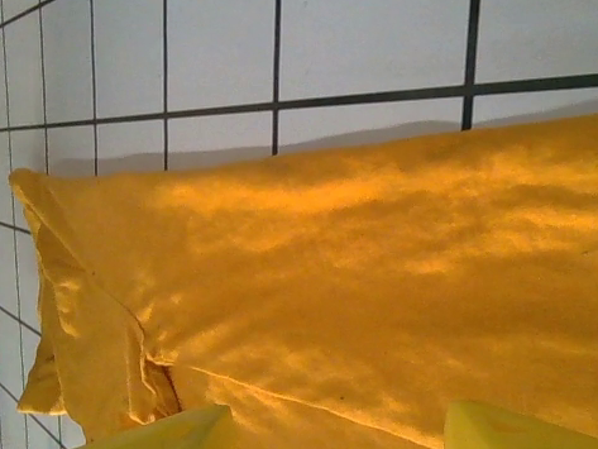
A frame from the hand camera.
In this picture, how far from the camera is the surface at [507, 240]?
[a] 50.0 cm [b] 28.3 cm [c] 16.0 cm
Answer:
[c] 16.0 cm
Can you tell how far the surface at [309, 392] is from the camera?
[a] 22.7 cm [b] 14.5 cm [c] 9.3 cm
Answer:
[a] 22.7 cm
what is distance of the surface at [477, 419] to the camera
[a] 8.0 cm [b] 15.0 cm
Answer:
[a] 8.0 cm
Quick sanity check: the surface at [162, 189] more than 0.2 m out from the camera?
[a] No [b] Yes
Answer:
[b] Yes
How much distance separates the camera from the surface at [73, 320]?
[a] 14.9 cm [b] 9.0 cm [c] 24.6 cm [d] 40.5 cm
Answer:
[d] 40.5 cm
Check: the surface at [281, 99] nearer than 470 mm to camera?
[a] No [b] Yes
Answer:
[b] Yes
